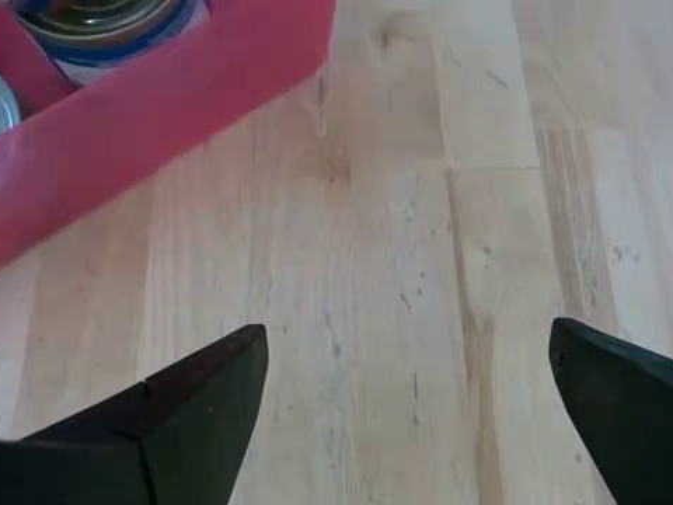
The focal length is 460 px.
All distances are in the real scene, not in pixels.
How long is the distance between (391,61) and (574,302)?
0.491 feet

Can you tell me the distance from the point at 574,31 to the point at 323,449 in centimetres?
24.7

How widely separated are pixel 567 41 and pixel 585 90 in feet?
0.10

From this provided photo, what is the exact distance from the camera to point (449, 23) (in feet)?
0.79

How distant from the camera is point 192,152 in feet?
0.73

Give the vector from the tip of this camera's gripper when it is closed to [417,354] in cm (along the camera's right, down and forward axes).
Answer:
(1.8, 2.3, 8.4)

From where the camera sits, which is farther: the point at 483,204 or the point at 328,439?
the point at 483,204

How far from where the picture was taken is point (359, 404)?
0.19 meters

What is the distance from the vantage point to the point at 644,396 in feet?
0.23

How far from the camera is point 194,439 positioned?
7.3cm

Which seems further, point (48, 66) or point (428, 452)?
point (48, 66)

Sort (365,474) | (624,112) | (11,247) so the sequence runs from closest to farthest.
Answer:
(365,474) < (11,247) < (624,112)

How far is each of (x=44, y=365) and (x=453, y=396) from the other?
172 mm

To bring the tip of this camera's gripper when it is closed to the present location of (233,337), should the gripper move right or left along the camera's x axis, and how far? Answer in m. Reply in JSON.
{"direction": "left", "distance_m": 0.039}

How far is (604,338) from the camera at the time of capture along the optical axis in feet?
0.29

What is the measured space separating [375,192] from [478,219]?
0.05 meters

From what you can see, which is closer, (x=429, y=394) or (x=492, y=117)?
(x=429, y=394)

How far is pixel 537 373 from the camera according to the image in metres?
0.19

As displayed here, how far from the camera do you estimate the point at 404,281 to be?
0.20 meters

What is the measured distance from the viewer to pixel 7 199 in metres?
0.18

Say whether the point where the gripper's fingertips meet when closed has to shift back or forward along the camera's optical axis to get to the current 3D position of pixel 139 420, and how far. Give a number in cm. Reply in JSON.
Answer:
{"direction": "back", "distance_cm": 4.5}

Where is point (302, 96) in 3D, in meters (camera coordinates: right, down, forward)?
(-0.017, -0.079, 0.231)

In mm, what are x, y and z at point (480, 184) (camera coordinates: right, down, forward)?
(69, -33, 214)

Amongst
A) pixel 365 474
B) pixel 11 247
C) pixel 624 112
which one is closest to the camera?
pixel 365 474

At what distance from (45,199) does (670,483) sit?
8.60 inches

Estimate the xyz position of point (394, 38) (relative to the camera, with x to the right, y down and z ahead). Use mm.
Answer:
(31, -113, 240)

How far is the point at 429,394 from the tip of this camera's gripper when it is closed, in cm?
9.1
